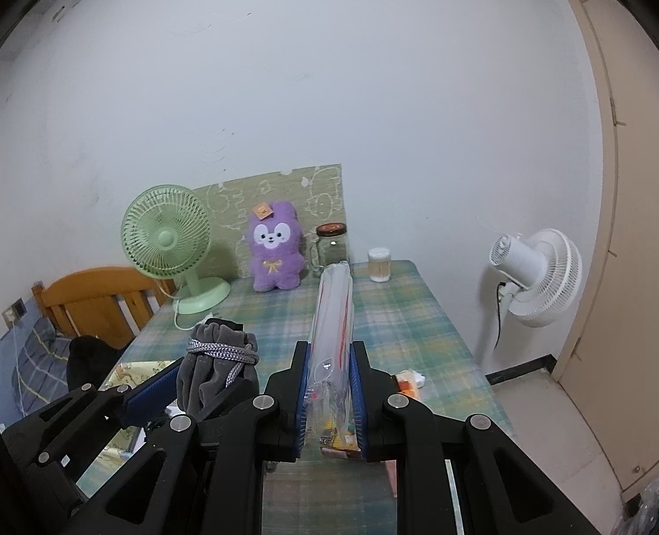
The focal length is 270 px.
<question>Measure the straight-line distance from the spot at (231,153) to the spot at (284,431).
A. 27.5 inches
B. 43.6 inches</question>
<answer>A</answer>
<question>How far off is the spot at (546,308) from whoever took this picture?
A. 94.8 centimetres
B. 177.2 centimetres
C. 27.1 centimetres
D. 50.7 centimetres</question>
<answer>D</answer>
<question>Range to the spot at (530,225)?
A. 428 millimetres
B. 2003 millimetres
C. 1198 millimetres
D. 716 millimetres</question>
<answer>D</answer>
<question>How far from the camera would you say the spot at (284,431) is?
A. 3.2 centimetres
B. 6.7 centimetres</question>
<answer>B</answer>
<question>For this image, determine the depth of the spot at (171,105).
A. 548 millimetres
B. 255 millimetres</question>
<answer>A</answer>
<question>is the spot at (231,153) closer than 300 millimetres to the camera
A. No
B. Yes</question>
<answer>A</answer>
